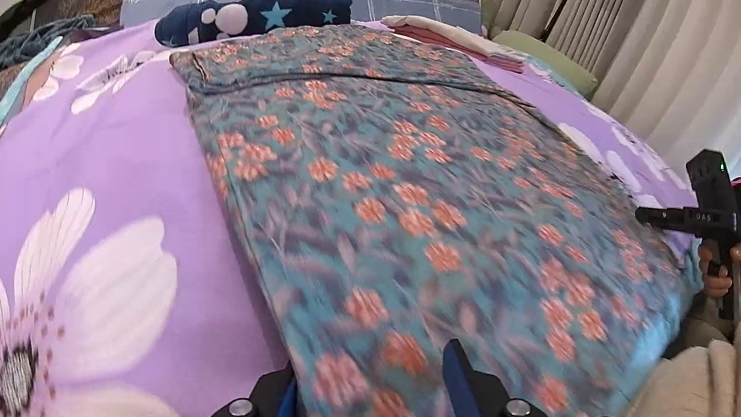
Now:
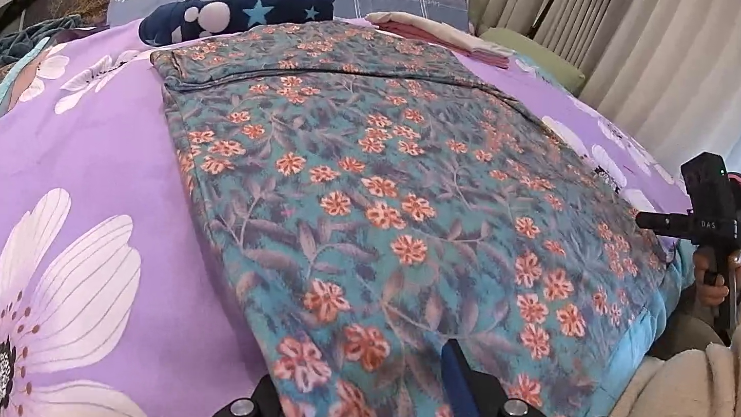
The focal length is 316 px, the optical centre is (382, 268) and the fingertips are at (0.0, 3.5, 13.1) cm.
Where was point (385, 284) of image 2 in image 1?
[421, 291]
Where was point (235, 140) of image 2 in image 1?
[266, 145]
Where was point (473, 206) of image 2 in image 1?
[500, 214]
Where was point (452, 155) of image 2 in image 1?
[477, 163]
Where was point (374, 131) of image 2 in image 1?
[402, 138]
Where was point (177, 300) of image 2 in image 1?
[216, 305]
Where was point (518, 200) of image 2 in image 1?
[541, 207]
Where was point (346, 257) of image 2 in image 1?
[384, 265]
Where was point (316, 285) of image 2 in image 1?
[356, 292]
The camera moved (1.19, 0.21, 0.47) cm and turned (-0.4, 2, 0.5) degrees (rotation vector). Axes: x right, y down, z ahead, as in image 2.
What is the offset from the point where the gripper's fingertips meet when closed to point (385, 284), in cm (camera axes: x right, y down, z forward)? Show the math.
Match in image 1: (421, 291)
Lens distortion: small
Corrected for the turn = (421, 291) rotated by (0.4, -2, -0.5) degrees = (410, 288)
Shift in x = 410 − 385 = 25 px
Pixels from centre = 410 − 382 = 28 px
Depth = (focal length × move right − pixels from centre × move ahead) ÷ shift = (316 × 1.19 − 28 × 0.47) ÷ 25 = (376.04 − 13.16) ÷ 25 = 362.88 ÷ 25 = 14.5 cm
Right of the camera = (x − centre x) × depth ÷ focal length = (385 − 382) × 14.5 ÷ 316 = 0.1 cm
Down from the camera = (y − centre y) × depth ÷ focal length = (284 − 268) × 14.5 ÷ 316 = 0.7 cm
Offset = (right, down, depth) − fingertips = (0.1, 0.7, 14.5) − (0.0, 3.5, 13.1) = (0.1, -2.8, 1.4) cm
Between the fingers? no
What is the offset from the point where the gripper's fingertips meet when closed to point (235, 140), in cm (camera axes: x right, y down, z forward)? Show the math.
Match in image 1: (266, 145)
Lens distortion: too large to triangulate
Depth ≈ 17.3 cm
Right of the camera ≈ -9.3 cm
Down from the camera ≈ -8.1 cm
Offset = (right, down, depth) − fingertips = (-9.3, -8.1, 17.3) − (0.0, 3.5, 13.1) = (-9.3, -11.6, 4.2) cm
Between the fingers? no
